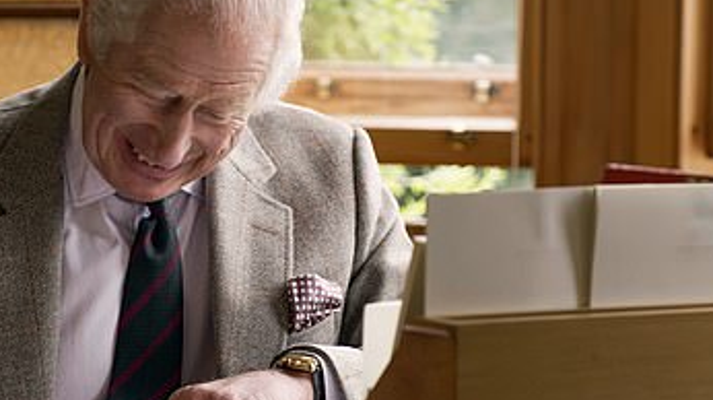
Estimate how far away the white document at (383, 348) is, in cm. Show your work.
Edges: (384, 300), (371, 387)
True size ≈ 7.4 cm
Size in the image = √((384 − 371)² + (387 − 300)²) = 88 px
Focal length ≈ 1990 px
Distance from the camera = focal length × true size / size in the image = 1990 × 7.4 / 88 = 167.3 cm
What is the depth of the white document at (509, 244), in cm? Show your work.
Edges: (425, 252), (592, 252)
True size ≈ 13.1 cm
Size in the image = 592 − 425 = 167 px
Distance from the camera = focal length × true size / size in the image = 1990 × 13.1 / 167 = 156.1 cm
